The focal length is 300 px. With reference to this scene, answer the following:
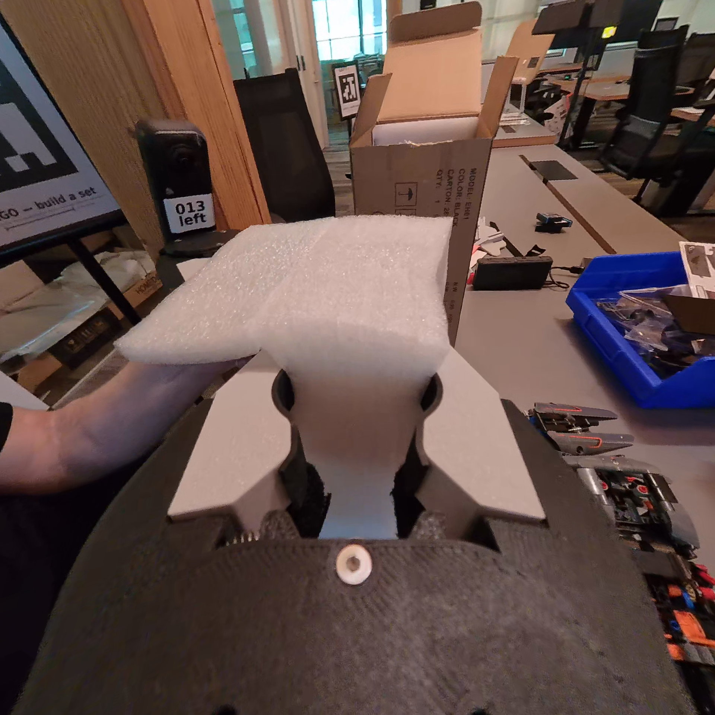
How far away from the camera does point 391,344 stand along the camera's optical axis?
93 mm

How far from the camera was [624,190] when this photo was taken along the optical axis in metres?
2.754

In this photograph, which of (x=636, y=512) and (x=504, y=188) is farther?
(x=504, y=188)

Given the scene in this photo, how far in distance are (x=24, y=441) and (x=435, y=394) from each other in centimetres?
43.7

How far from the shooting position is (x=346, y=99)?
2202 millimetres

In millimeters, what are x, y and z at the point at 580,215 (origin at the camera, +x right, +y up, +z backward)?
(593, 377, -797)

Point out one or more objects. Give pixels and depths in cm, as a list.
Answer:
- open cardboard box (421, 186): 29.4 cm
- slab (309, 286): 11.3 cm
- grey table (522, 340): 47.9 cm

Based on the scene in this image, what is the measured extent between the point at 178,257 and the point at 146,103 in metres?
0.300

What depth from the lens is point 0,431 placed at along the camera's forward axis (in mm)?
300

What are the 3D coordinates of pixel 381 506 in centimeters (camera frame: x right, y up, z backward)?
(1.2, -7.7, -15.5)

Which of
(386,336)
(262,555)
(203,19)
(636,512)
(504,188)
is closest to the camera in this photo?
(262,555)

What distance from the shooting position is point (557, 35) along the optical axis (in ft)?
11.794

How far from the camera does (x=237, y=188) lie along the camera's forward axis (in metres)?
0.501

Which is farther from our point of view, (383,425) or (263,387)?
(383,425)

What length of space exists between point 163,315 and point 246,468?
7.9 centimetres

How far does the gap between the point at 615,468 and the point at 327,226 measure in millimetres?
327

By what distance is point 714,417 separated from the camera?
0.359m

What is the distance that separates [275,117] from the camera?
1084 millimetres
